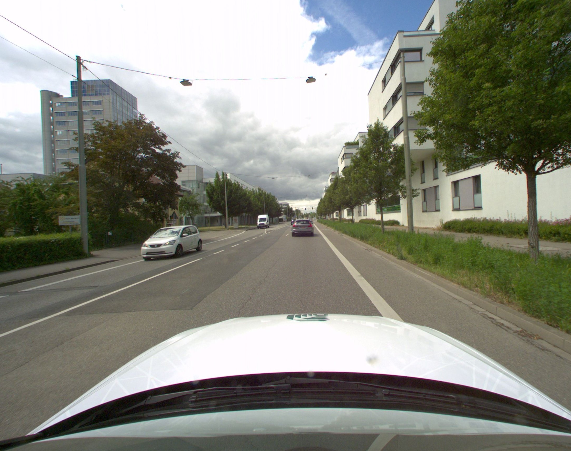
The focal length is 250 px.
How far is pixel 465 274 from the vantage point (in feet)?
17.2

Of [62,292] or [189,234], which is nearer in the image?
[62,292]

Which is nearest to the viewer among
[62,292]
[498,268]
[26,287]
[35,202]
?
[498,268]

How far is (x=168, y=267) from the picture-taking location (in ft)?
30.7

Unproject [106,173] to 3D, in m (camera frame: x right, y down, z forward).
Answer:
(-13.03, -3.82, 19.60)

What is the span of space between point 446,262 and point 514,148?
2.57 m

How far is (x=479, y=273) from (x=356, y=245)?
8966 millimetres

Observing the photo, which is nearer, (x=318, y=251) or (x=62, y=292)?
(x=62, y=292)

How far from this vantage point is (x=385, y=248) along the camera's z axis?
34.0ft

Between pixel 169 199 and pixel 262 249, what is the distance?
51.0ft

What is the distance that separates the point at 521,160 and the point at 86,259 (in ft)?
54.8

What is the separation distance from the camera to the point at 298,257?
9748 millimetres

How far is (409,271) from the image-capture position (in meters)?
6.78

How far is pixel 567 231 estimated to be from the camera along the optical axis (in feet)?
29.9

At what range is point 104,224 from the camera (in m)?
20.9

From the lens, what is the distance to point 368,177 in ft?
48.6

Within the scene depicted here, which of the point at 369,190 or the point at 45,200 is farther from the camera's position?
the point at 45,200

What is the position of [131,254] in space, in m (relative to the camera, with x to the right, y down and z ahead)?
(-8.49, 1.60, 14.87)

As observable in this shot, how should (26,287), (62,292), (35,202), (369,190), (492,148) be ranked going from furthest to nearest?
(35,202) → (369,190) → (26,287) → (62,292) → (492,148)

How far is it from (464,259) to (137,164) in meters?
20.9

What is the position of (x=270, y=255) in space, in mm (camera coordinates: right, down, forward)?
(-571, 1219, 10431)

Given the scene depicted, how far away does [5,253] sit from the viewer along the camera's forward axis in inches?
414

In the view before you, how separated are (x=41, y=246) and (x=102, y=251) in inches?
202
